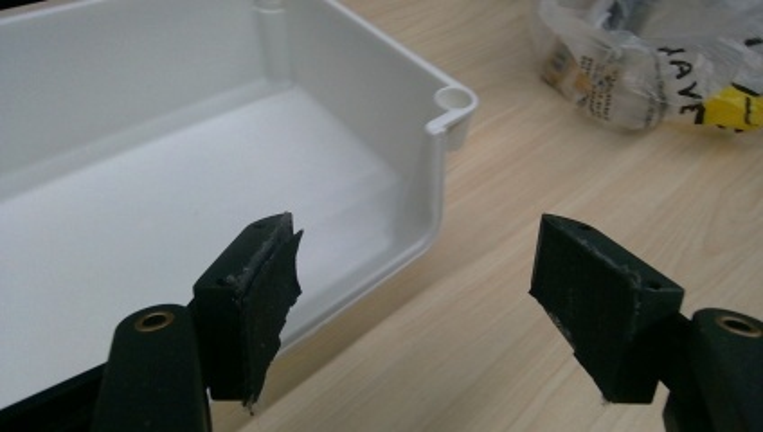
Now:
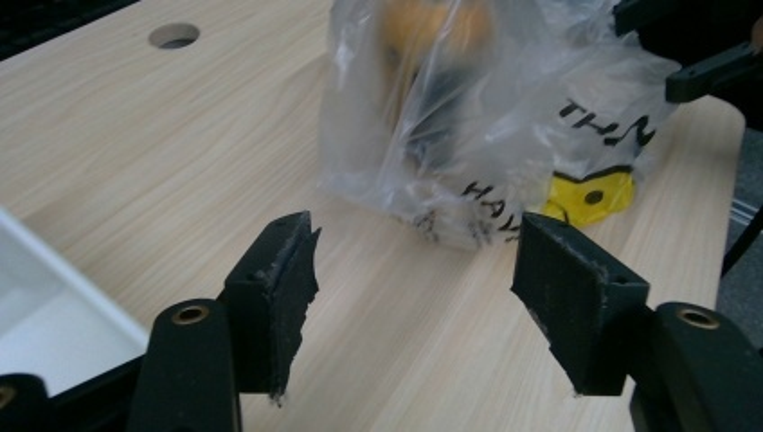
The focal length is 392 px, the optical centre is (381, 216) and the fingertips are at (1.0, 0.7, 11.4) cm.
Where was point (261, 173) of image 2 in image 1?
[448, 52]
